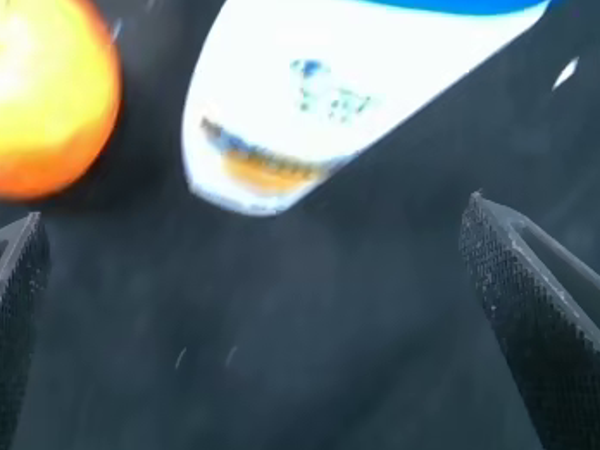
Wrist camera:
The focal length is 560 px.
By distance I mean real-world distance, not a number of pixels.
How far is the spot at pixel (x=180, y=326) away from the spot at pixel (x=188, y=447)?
They're about 5 centimeters apart.

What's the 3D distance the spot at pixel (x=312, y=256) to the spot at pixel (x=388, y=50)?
Around 14 centimeters.

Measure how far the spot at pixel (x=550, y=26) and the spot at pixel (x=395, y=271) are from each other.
Close to 17 centimeters.

